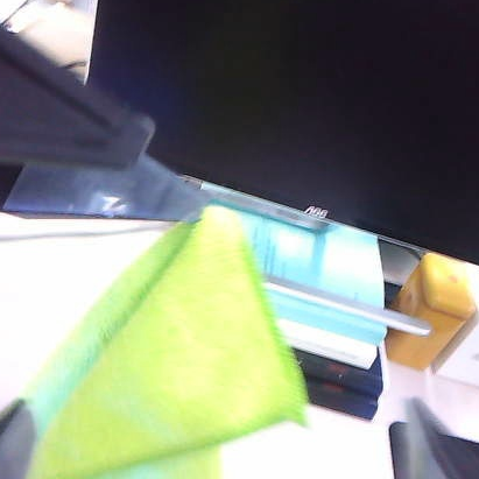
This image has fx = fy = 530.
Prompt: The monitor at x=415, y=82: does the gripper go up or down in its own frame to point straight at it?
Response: down

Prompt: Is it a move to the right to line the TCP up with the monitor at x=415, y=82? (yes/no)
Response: yes

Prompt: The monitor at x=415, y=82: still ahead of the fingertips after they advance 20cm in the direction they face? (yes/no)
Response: yes

